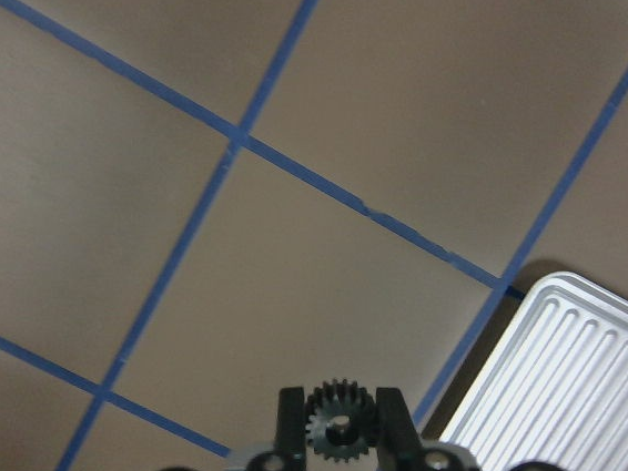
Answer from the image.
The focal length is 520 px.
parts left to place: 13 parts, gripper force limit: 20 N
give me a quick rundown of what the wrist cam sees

The camera is looking at a flat tan surface crossed by blue lines that form a grid. A ribbed silver tray is partly in view at the lower right. At the bottom edge, a dark toothed gear sits between the gripper's fingers.

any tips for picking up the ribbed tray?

Grip it by the raised rim and keep it level so anything on it doesn't slide off.

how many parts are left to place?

There are 13 parts left to place.

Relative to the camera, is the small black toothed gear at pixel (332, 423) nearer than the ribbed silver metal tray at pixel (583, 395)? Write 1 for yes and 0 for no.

1

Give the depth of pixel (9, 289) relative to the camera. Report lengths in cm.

40.1cm

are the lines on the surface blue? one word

Yes

